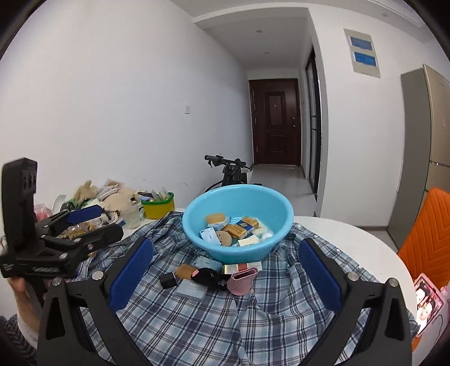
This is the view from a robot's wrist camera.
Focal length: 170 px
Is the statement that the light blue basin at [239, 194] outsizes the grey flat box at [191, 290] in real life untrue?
no
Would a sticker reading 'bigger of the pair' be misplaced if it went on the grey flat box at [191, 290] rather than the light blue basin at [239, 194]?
yes
